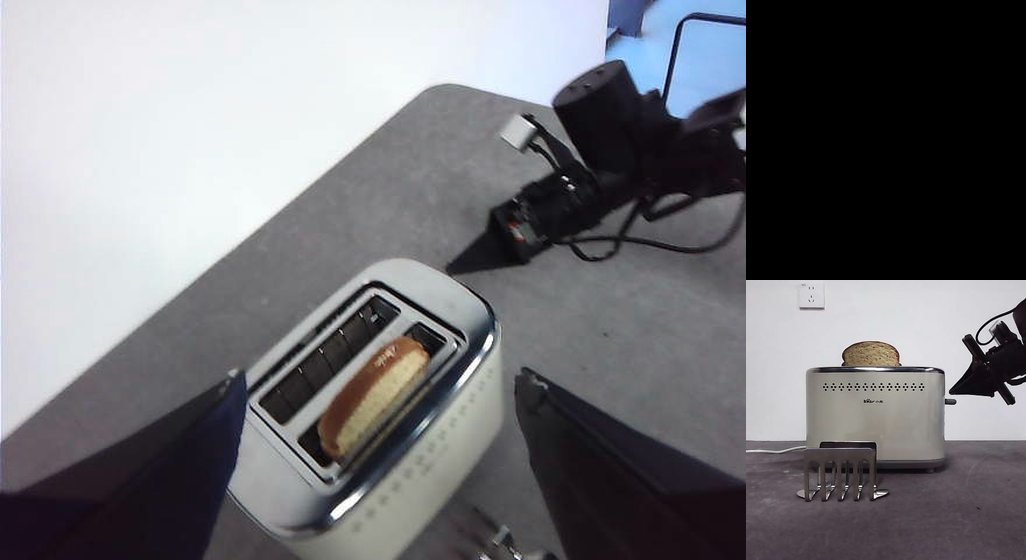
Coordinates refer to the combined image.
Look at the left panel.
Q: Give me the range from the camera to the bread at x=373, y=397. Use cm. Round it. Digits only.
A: 38
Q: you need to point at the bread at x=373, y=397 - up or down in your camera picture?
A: down
